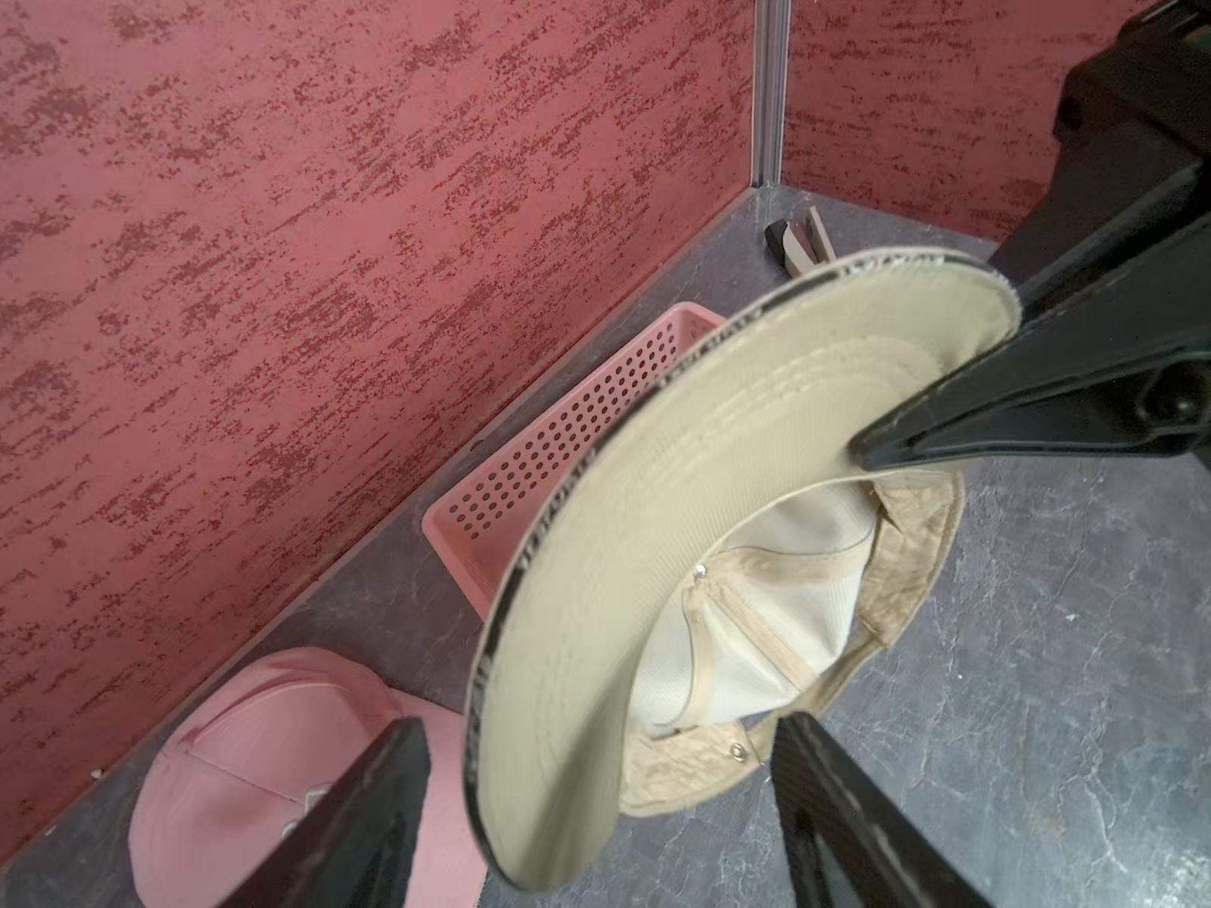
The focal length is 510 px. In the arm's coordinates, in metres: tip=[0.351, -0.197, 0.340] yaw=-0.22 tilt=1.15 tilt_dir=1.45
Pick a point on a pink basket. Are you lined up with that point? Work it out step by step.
Pink basket: at (477, 521)
Where the gripper would land if it went straight down: (703, 844)
Error right in the image ≈ -0.184 m
Error up in the image ≈ 0.237 m
Image right, in the arm's axes = (cos(yaw), sin(yaw)) = (cos(-0.22), sin(-0.22)) = (0.976, -0.218)
Image up, in the arm's axes = (-sin(yaw), cos(yaw)) = (0.218, 0.976)
Move = error right × image right + error up × image up = -0.184 × (0.976, -0.218) + 0.237 × (0.218, 0.976) = (-0.128, 0.271) m
New position = tip + move = (0.351, -0.197) + (-0.128, 0.271) = (0.223, 0.074) m
Distance to move = √((-0.128)² + 0.271²) = 0.300 m
Lined up (within 0.02 m)? 0.300 ≥ 0.02, so no
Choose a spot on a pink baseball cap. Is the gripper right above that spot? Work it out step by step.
Pink baseball cap: at (259, 751)
Where the gripper would land if it went straight down: (703, 844)
Error right in the image ≈ -0.289 m
Error up in the image ≈ 0.046 m
Image right, in the arm's axes = (cos(yaw), sin(yaw)) = (cos(-0.22), sin(-0.22)) = (0.976, -0.218)
Image up, in the arm's axes = (-sin(yaw), cos(yaw)) = (0.218, 0.976)
Move = error right × image right + error up × image up = -0.289 × (0.976, -0.218) + 0.046 × (0.218, 0.976) = (-0.272, 0.108) m
New position = tip + move = (0.351, -0.197) + (-0.272, 0.108) = (0.079, -0.089) m
Distance to move = √((-0.272)² + 0.108²) = 0.293 m
Lined up (within 0.02 m)? 0.293 ≥ 0.02, so no
